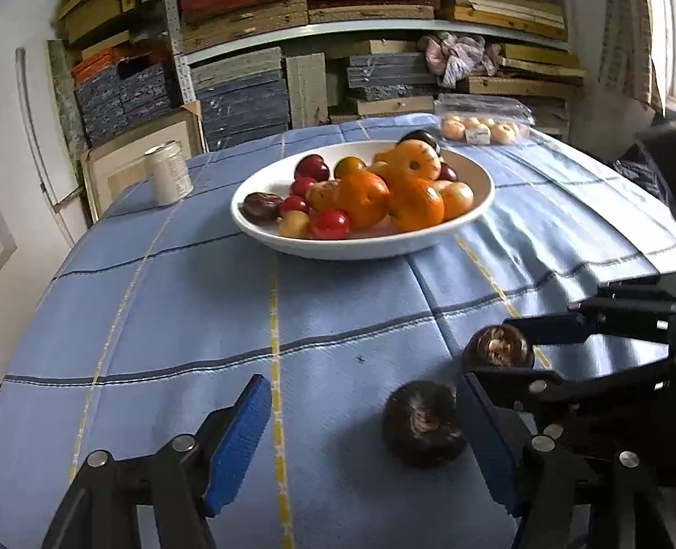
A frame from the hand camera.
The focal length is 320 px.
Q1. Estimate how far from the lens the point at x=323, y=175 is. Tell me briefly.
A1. I'd estimate 13.6 inches.

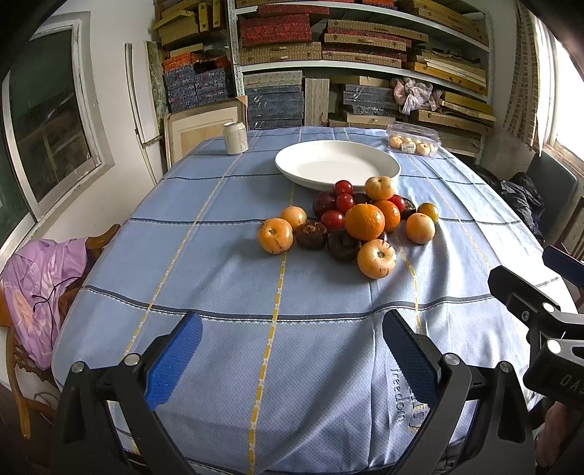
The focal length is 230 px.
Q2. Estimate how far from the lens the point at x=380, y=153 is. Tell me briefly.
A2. I'd estimate 18.1 inches.

